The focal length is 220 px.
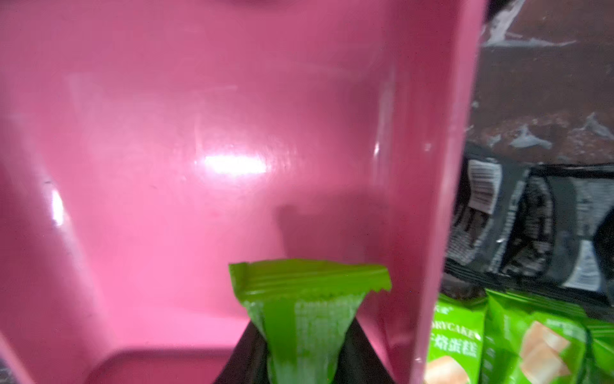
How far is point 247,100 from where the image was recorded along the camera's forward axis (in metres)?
0.09

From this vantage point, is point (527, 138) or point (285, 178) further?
point (527, 138)

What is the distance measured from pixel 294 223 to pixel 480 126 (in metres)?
0.14

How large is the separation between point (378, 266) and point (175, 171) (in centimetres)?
9.0

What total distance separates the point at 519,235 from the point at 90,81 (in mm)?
231

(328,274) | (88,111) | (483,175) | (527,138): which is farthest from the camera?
(527,138)

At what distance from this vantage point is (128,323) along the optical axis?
4.89 inches

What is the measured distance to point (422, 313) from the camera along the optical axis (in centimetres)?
7.5

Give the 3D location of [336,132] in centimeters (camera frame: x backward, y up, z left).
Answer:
(-8.9, 2.2, -1.5)

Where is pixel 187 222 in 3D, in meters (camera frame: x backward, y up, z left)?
(-0.103, -0.015, 0.054)

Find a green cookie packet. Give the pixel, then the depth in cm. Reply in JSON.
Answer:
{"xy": [309, 289], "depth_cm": 6.3}

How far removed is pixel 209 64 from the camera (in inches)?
3.28

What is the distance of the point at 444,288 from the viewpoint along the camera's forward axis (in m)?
0.15

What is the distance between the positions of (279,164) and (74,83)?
3.41 inches

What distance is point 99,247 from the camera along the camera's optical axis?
10.8 centimetres

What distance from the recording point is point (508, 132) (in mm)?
145

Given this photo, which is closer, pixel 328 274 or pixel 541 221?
pixel 328 274

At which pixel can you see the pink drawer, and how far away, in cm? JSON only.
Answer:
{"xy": [166, 133], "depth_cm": 9.1}

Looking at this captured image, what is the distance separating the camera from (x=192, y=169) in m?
0.10
